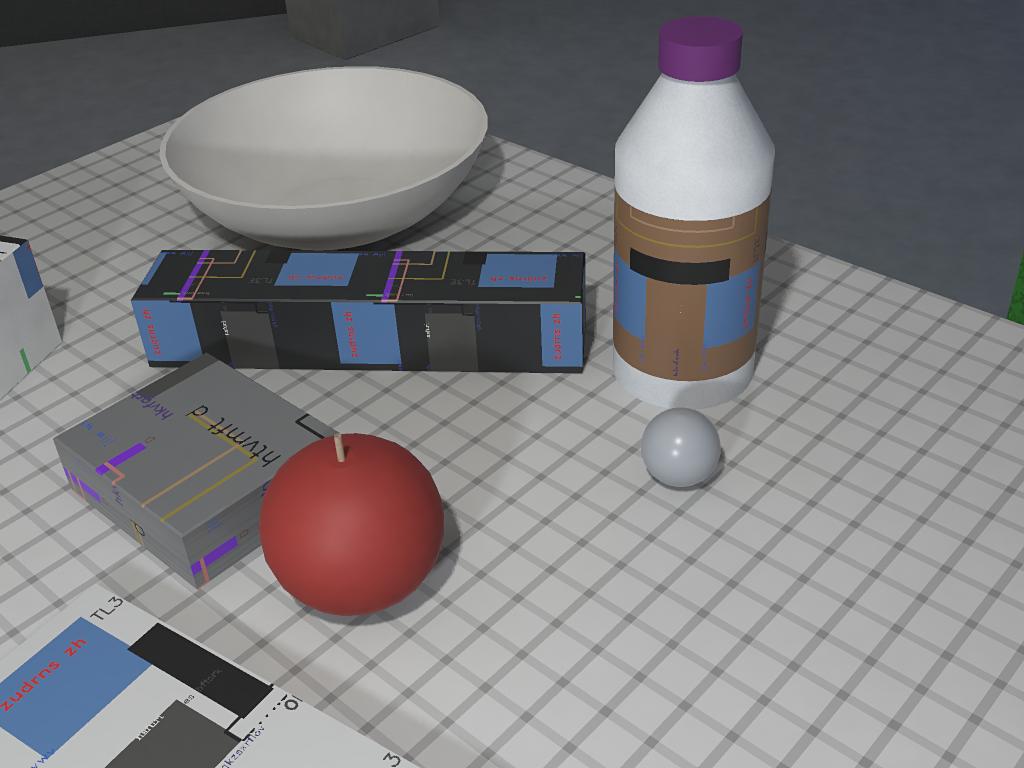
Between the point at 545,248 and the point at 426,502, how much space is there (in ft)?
0.80

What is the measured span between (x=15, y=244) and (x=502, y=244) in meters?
0.23

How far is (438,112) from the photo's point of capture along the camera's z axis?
0.66 meters

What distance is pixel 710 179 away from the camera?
0.43 m

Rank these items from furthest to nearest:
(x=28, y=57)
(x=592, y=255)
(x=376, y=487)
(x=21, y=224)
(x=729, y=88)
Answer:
(x=28, y=57)
(x=21, y=224)
(x=592, y=255)
(x=729, y=88)
(x=376, y=487)

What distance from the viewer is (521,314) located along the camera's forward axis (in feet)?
1.64

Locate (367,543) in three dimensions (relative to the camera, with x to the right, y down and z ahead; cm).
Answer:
(-4.6, 5.1, 37.6)

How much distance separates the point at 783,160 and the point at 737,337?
2288 millimetres

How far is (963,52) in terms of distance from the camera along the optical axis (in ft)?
10.17

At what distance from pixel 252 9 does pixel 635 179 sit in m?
3.36

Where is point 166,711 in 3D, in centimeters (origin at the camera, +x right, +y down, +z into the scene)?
(-10.8, 10.2, 36.8)

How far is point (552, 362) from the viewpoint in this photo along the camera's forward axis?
1.685 ft

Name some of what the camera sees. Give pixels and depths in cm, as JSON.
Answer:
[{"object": "ball", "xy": [680, 447], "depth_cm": 43.6}, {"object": "box", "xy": [188, 463], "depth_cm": 43.7}]

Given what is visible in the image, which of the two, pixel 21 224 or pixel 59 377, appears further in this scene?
pixel 21 224

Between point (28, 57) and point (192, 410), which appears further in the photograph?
point (28, 57)

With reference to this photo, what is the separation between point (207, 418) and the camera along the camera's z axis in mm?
458

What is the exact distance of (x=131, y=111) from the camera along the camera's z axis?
302.8 cm

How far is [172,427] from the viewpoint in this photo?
0.46 meters
